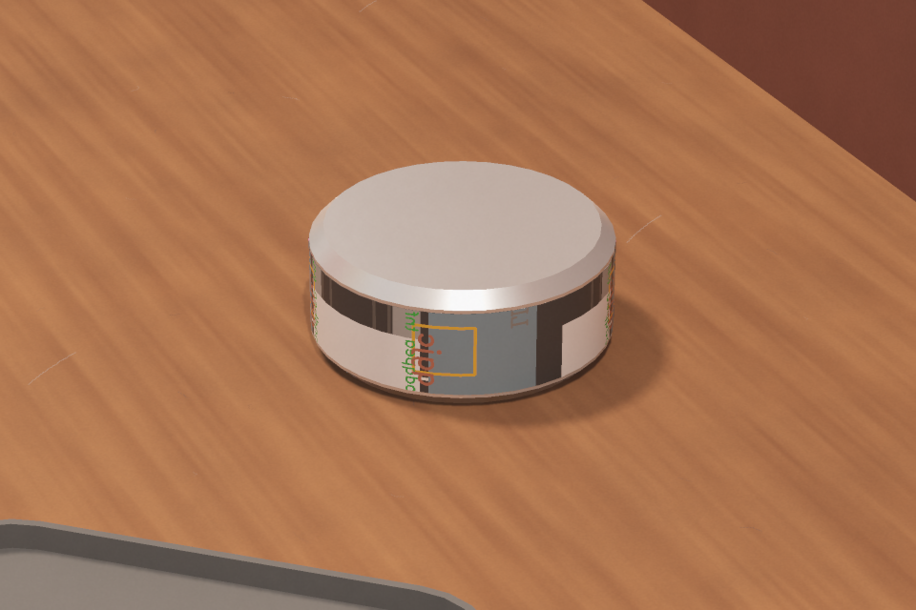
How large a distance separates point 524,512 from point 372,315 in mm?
75

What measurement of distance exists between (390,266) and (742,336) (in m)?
0.107

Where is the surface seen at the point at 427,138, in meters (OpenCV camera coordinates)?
(-0.009, -0.053, 1.018)

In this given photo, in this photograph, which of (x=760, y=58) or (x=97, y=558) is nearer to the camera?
(x=97, y=558)

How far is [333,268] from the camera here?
875 millimetres

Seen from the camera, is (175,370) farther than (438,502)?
Yes

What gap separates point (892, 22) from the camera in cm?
97.1

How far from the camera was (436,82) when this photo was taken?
1.055 metres

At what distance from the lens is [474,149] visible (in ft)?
3.320

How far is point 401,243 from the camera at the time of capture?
2.894 feet

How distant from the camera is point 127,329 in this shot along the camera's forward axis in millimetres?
911

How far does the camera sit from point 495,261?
0.873 m

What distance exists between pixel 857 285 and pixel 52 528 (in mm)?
261

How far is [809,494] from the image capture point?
836 mm

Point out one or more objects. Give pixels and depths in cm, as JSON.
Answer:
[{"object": "can", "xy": [462, 281], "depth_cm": 86.3}]

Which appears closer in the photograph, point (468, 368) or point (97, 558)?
point (97, 558)

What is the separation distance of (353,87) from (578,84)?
7.3 cm

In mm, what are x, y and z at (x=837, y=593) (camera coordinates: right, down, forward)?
(94, 71, 797)
